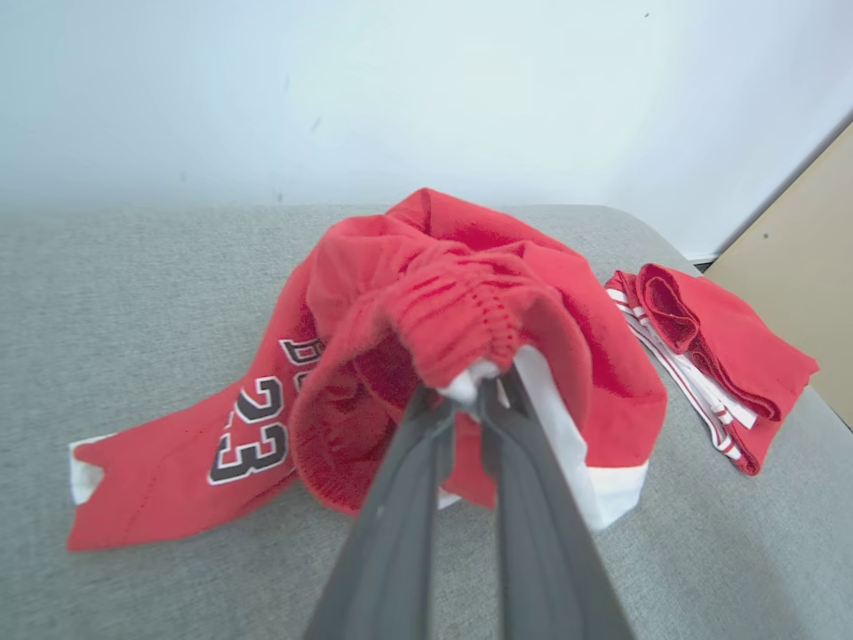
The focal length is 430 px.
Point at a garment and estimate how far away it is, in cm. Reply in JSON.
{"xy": [741, 372], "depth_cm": 34.4}
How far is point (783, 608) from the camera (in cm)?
24.9
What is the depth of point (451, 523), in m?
0.199
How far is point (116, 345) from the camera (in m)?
0.200
